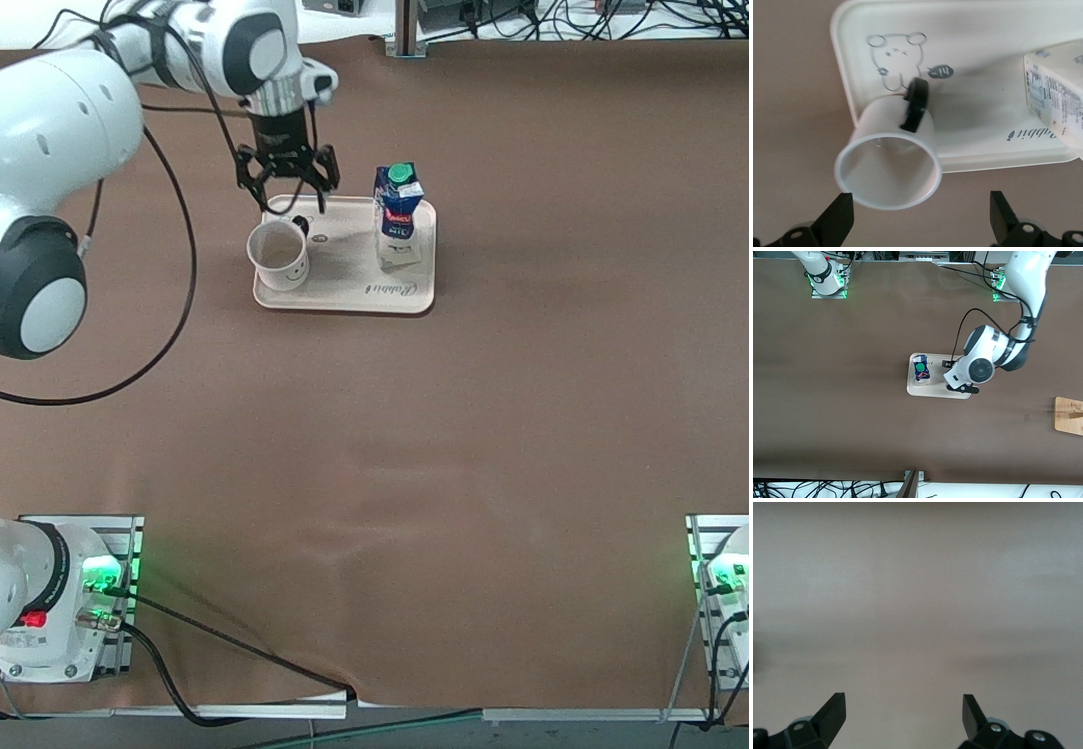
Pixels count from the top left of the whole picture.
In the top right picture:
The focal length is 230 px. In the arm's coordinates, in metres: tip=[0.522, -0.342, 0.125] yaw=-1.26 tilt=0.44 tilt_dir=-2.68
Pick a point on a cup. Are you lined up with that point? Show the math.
Cup: pixel (891, 164)
Going straight down, the gripper lands at: (921, 119)
Gap right in the picture ~ -0.039 m
Gap up in the picture ~ -0.060 m
Picture right, in the arm's axes = (cos(yaw), sin(yaw)) = (cos(-1.26), sin(-1.26)) = (0.306, -0.952)
Picture up, in the arm's axes = (-sin(yaw), cos(yaw)) = (0.952, 0.306)
Move = gap right * picture right + gap up * picture up = -0.039 * (0.306, -0.952) + (-0.060) * (0.952, 0.306) = (-0.069, 0.019) m
Target = tip + move = (0.522, -0.342) + (-0.069, 0.019) = (0.453, -0.323) m
Distance to move = sqrt((-0.069)**2 + 0.019**2) = 0.072 m
Lined up (within 0.02 m)? 0.072 >= 0.02, so no
